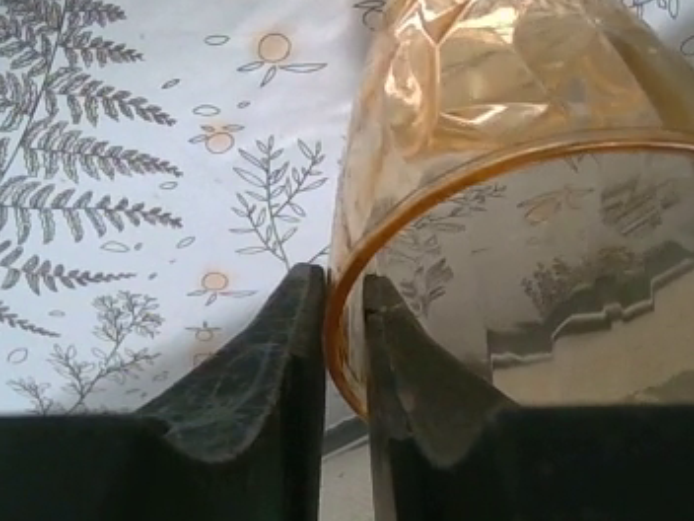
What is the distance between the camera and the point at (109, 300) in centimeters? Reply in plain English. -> It's roughly 26 cm from the lens.
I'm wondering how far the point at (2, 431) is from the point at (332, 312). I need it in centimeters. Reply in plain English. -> Looks like 9 cm.
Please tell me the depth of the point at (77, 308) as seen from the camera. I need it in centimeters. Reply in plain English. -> Its depth is about 26 cm.
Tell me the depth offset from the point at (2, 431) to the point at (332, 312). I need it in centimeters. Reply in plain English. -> I'd say 9 cm.
